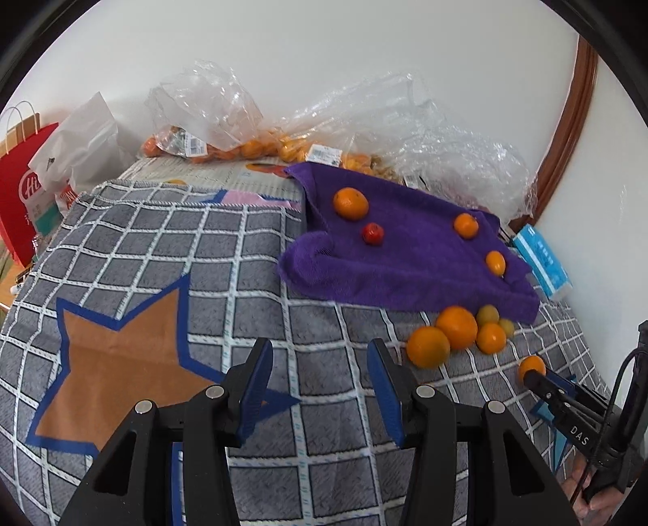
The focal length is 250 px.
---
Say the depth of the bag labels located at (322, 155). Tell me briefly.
14.6 inches from the camera.
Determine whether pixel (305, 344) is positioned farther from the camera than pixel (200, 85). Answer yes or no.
No.
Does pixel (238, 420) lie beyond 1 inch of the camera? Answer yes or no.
Yes.
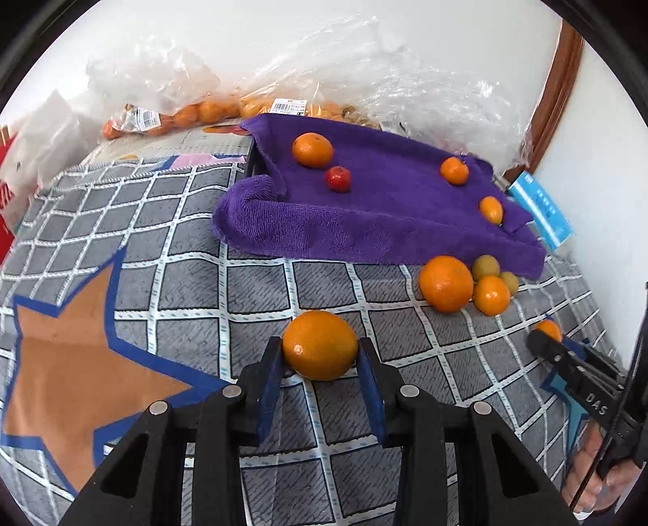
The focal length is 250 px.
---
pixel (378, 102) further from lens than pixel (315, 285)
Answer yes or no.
Yes.
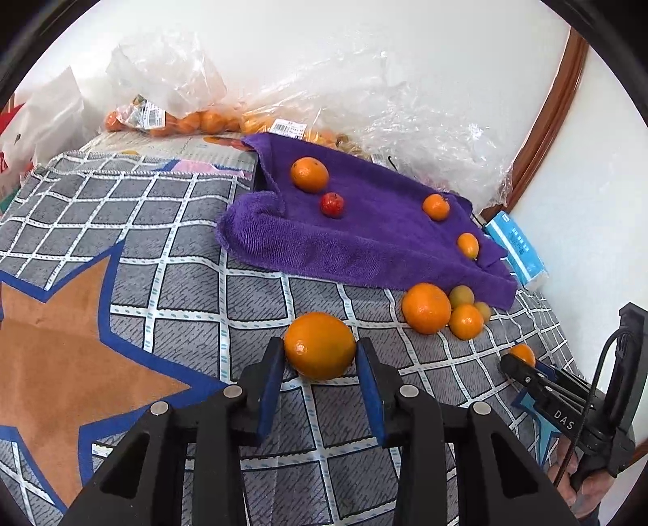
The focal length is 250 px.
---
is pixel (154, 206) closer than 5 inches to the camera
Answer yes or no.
No.
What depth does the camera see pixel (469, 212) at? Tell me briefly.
15.6 inches.
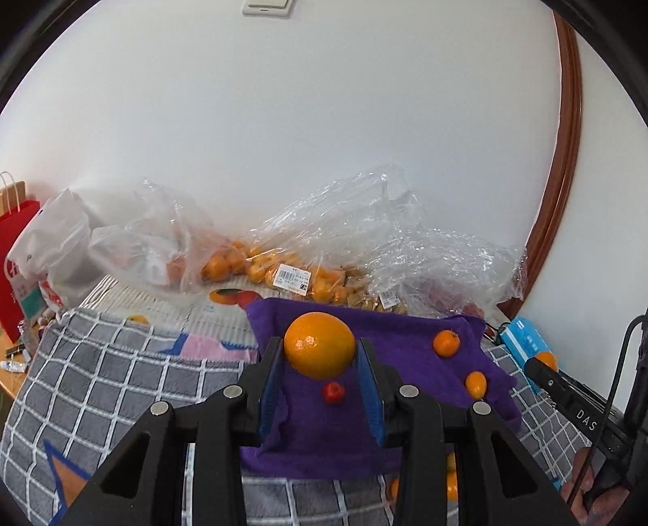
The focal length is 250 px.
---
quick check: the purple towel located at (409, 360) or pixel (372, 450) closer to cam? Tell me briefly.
Pixel (372, 450) sits closer.
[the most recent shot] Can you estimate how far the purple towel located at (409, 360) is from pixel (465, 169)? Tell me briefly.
It comes to 15.8 inches.
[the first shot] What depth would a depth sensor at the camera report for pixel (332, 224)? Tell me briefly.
Depth: 10.7 inches.
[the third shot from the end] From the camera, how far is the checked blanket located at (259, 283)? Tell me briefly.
Looks like 5.8 inches.
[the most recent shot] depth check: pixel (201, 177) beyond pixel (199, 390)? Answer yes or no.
Yes.
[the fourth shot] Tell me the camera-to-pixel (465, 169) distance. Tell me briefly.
It's 16.5 inches away.
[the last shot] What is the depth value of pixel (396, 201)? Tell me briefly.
Close to 17.2 inches.
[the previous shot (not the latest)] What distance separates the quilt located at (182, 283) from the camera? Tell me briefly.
Its depth is about 5.1 inches.
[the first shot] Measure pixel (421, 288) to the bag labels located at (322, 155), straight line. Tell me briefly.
About 11.2 inches apart.
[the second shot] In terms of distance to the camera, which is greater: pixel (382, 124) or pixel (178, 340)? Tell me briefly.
I'd go with pixel (382, 124).
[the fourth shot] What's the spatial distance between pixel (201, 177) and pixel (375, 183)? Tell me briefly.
Just about 11.7 inches.
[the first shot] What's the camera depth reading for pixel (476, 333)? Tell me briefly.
I'd say 7.4 inches.
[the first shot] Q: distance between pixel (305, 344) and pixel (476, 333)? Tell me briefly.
Just about 5.9 inches.
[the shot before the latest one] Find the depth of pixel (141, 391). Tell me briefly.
Looks like 3.4 inches.
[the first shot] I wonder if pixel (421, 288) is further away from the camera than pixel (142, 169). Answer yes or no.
No.
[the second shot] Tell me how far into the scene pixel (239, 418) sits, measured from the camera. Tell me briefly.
Around 2.6 inches.
